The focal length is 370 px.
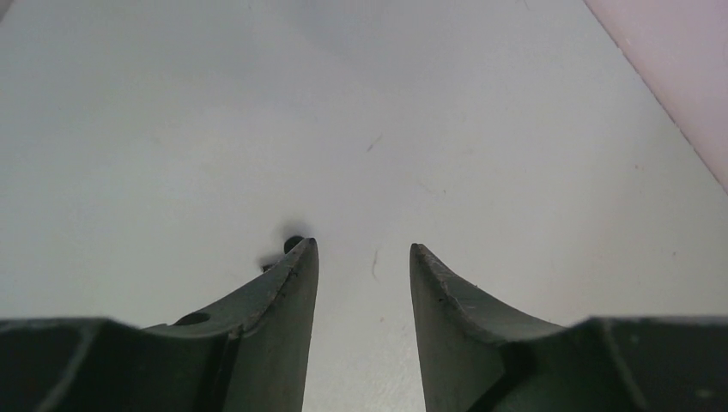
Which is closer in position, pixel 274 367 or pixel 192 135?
pixel 274 367

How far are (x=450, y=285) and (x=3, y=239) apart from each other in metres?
0.191

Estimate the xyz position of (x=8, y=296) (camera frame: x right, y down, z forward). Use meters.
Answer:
(-0.160, 0.040, 0.164)

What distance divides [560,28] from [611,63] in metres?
0.062

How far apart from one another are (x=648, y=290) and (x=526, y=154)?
22.4cm

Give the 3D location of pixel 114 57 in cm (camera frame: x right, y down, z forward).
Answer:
(-11.2, -6.7, 16.3)

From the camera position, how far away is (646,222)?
33.9cm

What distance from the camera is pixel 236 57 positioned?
182 mm

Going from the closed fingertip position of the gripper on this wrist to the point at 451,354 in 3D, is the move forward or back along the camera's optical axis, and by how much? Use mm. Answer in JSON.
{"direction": "back", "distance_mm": 71}

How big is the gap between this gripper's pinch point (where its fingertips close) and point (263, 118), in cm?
9.2

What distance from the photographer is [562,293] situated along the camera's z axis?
310 millimetres

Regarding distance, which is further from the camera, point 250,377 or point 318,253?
point 318,253

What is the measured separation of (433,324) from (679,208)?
0.388m

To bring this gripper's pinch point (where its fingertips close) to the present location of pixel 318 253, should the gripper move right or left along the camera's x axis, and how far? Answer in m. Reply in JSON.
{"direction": "left", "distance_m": 0.025}

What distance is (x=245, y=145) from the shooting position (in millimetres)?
191

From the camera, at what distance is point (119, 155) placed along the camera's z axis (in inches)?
6.71

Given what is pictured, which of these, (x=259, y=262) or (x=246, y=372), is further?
(x=259, y=262)

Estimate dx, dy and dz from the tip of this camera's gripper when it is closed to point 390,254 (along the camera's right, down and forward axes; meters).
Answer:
(0.018, 0.013, 0.087)

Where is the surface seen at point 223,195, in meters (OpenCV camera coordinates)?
(-0.074, -0.006, 0.191)

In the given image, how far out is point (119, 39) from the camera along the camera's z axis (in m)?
0.162

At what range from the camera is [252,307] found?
0.274 feet

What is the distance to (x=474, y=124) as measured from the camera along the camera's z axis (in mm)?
244

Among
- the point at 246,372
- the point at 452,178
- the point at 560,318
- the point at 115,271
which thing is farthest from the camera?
the point at 560,318

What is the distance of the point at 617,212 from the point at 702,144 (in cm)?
10.8

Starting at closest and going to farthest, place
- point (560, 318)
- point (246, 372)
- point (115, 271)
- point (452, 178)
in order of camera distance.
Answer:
point (246, 372)
point (115, 271)
point (452, 178)
point (560, 318)

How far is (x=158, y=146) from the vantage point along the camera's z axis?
0.577 feet

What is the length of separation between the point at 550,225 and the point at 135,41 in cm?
29.3
